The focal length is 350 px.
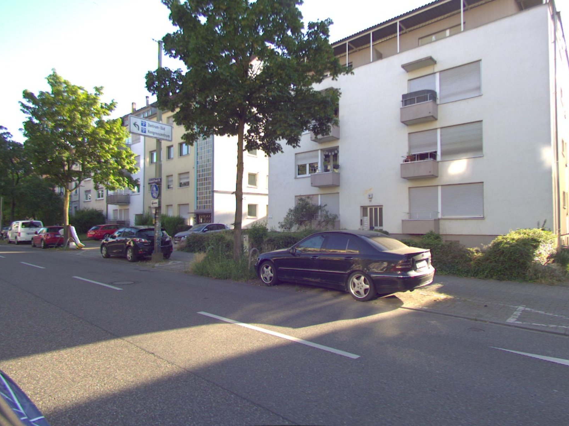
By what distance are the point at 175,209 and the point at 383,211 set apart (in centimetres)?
2023

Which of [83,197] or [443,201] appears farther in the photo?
[83,197]

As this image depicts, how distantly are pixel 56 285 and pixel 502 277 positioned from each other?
1096 cm

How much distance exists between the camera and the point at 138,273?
11.0 meters

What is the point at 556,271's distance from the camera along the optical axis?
8.87 meters

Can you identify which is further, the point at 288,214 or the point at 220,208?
the point at 220,208

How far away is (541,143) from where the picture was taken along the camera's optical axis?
1472 centimetres

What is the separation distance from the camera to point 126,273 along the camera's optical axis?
10966 millimetres

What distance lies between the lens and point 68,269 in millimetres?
11737

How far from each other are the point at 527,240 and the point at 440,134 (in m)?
9.21

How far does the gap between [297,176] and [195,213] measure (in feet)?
36.0

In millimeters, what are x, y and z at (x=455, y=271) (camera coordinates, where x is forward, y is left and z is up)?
(10038, -4872, -1617)

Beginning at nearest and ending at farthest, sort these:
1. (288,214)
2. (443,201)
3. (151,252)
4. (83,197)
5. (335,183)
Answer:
(151,252), (443,201), (335,183), (288,214), (83,197)

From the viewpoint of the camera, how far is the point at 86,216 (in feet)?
136

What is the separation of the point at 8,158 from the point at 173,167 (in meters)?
12.7

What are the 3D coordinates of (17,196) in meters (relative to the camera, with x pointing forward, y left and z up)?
(28.84, 21.42, 1.27)

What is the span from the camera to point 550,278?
8660 mm

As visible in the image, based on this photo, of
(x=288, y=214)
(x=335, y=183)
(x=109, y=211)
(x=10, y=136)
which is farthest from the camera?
(x=109, y=211)

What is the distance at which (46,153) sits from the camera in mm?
21622

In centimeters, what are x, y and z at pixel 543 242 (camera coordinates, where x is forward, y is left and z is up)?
(1093, -808, -90)

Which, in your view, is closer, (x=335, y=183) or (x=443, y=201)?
(x=443, y=201)

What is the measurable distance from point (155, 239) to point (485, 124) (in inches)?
605

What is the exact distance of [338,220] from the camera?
21161 millimetres
